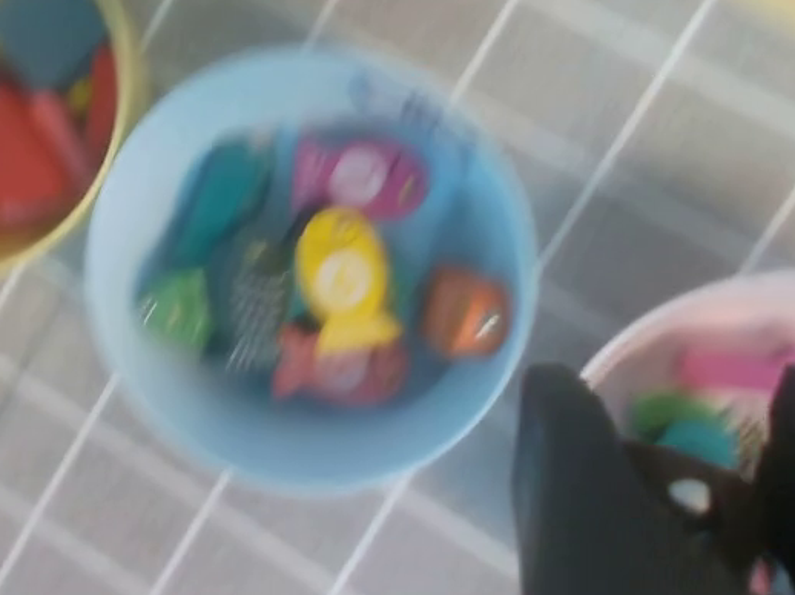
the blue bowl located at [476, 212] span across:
121 millimetres
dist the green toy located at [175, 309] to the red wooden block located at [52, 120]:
68 millimetres
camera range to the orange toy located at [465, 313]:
251 millimetres
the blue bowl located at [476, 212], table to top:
46 millimetres
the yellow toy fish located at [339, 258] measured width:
25 millimetres
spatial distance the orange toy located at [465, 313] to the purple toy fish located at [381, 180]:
47 millimetres
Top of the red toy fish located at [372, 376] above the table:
24 millimetres
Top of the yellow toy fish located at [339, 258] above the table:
33 millimetres
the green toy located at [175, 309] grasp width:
19 millimetres
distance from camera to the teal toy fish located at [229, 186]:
272 millimetres
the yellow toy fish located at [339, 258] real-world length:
41 millimetres
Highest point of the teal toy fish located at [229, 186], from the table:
28 millimetres
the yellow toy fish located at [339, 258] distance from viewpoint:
257 millimetres
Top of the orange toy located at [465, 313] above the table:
35 millimetres
